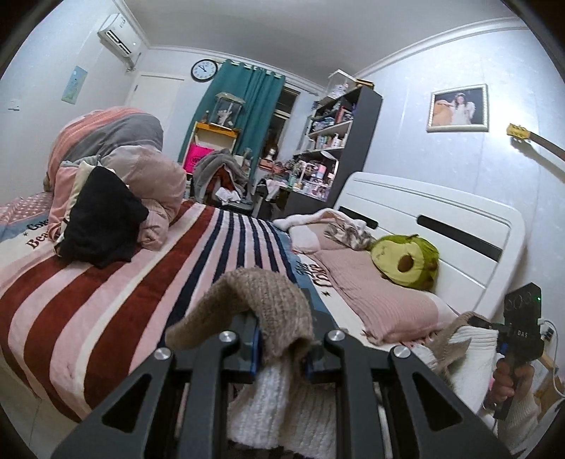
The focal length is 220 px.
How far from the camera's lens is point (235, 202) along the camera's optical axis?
214.5 cm

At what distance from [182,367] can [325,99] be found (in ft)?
9.21

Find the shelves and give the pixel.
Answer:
[332,134]

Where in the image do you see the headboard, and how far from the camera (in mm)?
[441,226], 827 mm

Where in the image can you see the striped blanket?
(88, 303)

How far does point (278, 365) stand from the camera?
0.249 feet

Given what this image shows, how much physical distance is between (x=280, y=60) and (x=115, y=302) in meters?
3.34

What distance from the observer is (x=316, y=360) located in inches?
2.82

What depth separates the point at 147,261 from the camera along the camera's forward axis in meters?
0.54

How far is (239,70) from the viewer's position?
2.43m

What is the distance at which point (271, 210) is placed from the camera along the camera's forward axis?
270.7cm

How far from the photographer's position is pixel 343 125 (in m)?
1.78

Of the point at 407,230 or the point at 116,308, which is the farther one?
the point at 407,230

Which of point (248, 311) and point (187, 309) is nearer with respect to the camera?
point (248, 311)

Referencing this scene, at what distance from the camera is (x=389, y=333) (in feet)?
1.66

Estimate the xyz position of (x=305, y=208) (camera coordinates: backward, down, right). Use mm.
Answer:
(-1759, -246, 200)

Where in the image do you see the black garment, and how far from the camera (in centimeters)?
(99, 219), 41.8 centimeters

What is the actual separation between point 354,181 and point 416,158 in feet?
1.86

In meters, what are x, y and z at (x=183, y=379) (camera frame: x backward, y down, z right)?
(-0.063, 0.053, -0.037)

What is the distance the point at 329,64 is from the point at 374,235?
2456mm

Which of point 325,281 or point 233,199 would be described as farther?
point 233,199
